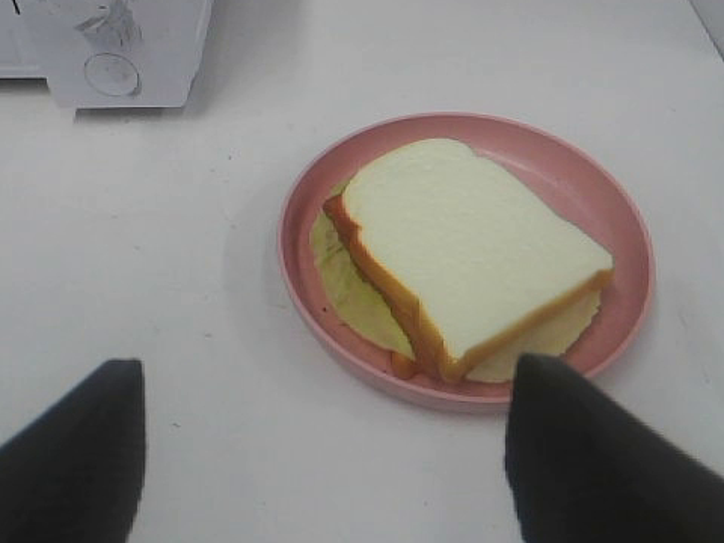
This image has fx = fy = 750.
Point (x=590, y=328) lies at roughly 16.3 inches from the camera.
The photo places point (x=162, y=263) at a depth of 17.9 inches.
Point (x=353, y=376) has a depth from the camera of 16.1 inches.
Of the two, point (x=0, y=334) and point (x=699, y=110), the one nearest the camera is point (x=0, y=334).
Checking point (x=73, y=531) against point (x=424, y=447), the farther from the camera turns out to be point (x=424, y=447).
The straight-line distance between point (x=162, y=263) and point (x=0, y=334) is 3.8 inches.
